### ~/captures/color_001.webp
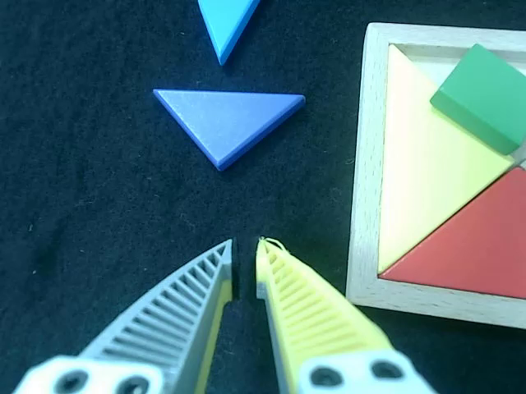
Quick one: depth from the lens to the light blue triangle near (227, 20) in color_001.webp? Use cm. 16.9 centimetres.
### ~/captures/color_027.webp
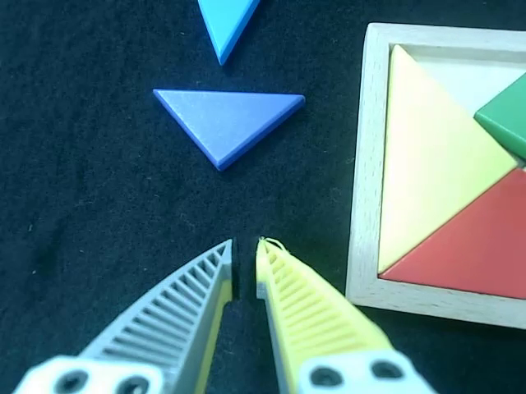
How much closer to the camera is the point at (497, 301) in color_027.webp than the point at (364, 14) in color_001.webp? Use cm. 3.7 centimetres.
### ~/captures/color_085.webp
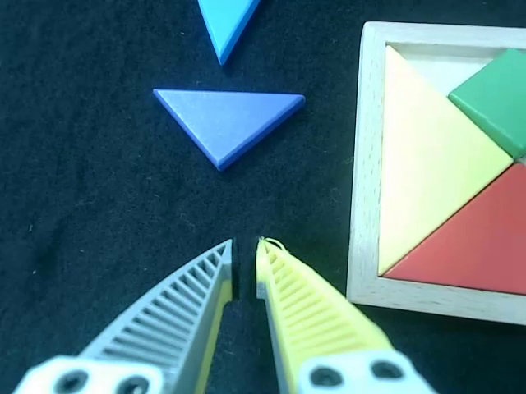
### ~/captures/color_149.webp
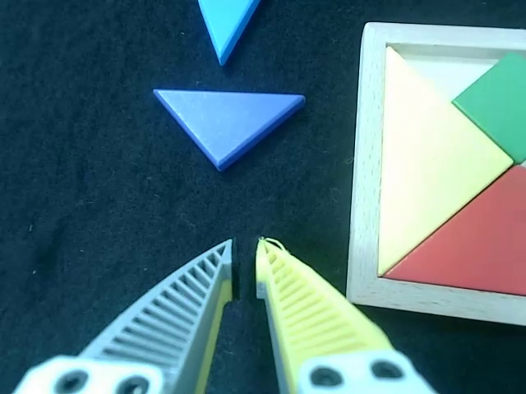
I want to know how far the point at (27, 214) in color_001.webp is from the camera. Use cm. 16.1 centimetres.
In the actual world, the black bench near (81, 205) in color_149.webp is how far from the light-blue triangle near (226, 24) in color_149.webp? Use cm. 10.2 centimetres.
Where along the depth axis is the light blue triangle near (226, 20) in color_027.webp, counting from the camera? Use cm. 17.0 centimetres.
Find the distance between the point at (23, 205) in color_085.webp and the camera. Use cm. 16.3 centimetres.
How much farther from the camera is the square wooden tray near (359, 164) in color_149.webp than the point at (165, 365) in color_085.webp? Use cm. 7.3 centimetres.
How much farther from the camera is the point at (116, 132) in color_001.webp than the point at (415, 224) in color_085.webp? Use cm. 2.5 centimetres.
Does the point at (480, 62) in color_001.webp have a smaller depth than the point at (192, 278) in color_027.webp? No.
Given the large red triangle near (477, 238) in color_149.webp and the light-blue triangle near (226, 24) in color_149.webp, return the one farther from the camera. The light-blue triangle.
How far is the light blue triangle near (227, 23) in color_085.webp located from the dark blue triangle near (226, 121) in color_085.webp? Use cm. 5.0 centimetres.
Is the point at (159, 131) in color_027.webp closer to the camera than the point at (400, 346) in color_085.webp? No.
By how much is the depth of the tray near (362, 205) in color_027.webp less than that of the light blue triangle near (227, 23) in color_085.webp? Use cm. 2.3 centimetres.
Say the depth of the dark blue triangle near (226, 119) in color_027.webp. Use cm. 15.4 centimetres.
